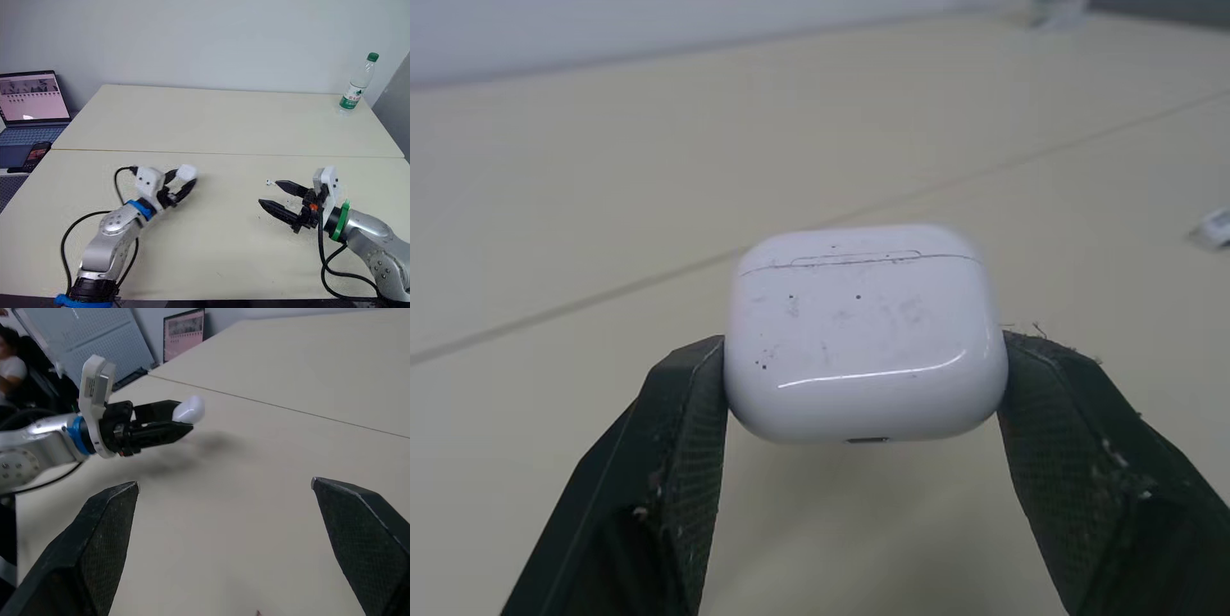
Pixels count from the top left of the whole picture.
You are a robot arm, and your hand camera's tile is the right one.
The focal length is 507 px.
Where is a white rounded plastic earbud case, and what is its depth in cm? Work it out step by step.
Pixel: (865, 333)
Edge pixels: (725, 339), (1000, 329)
Size in the image = √((1000 − 725)² + (339 − 329)²) = 275 px
Real size ≈ 4.8 cm
Distance from the camera = focal length × real size ÷ size in the image = 507 × 4.8 ÷ 275 = 8.8 cm
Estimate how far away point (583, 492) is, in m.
0.061
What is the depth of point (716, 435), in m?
0.083
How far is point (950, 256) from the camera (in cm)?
9.6
